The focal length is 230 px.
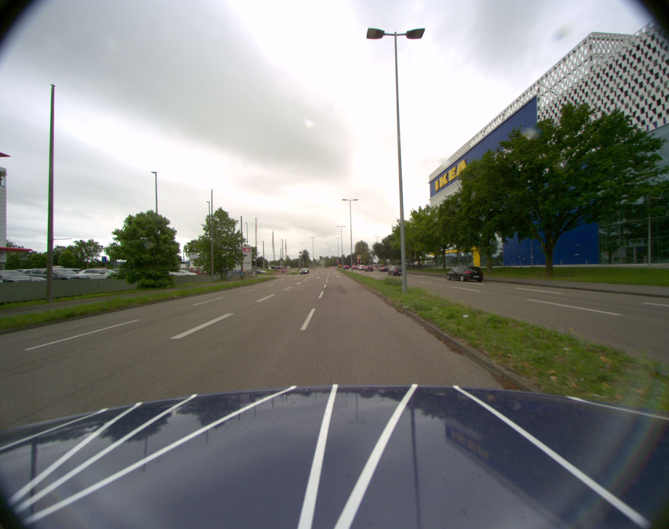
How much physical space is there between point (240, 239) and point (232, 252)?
2.47m

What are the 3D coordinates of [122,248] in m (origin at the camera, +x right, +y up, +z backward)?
(-15.88, 1.38, -17.47)

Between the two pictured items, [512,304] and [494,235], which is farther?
[494,235]

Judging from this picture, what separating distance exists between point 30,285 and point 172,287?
26.5 ft

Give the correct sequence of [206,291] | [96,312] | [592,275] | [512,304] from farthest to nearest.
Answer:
[592,275]
[206,291]
[96,312]
[512,304]

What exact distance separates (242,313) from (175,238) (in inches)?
690

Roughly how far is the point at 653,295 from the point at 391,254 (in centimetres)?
6328

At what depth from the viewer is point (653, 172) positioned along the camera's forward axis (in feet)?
56.9

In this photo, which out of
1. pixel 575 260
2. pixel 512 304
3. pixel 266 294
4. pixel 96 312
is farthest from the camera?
pixel 575 260

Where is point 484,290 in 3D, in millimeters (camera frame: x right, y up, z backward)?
(8727, -1368, -13754)

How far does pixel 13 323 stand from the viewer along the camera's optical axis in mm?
7650

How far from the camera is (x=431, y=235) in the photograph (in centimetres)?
4045

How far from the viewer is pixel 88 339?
6318mm

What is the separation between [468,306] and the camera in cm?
852

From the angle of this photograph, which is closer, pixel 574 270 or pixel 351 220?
pixel 574 270

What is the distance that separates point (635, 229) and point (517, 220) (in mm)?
37754

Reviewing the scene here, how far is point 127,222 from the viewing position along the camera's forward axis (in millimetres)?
19192

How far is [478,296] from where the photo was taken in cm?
1095

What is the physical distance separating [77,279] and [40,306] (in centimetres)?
1142

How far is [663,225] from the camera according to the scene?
32537 millimetres

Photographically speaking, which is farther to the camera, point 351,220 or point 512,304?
point 351,220

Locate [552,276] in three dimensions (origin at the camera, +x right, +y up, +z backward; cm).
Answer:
(2025, -87, -2196)

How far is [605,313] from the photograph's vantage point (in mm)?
7116
